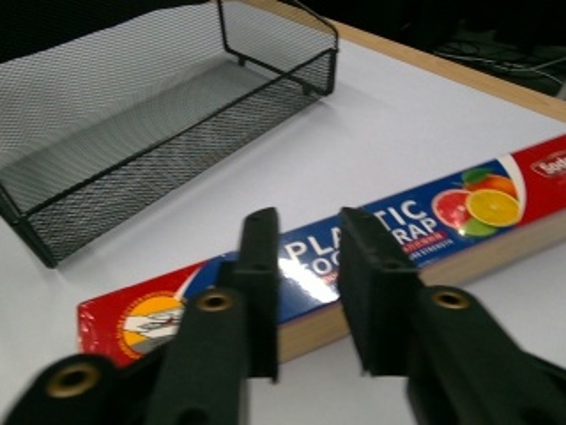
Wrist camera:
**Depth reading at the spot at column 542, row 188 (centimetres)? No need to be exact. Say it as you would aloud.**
twenty-four centimetres

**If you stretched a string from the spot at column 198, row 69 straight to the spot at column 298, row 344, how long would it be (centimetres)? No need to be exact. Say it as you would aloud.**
thirty-seven centimetres

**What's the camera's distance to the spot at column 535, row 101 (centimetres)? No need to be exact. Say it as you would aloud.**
forty-one centimetres

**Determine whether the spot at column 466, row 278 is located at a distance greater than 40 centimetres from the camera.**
no

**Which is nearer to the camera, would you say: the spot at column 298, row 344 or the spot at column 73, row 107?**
the spot at column 298, row 344

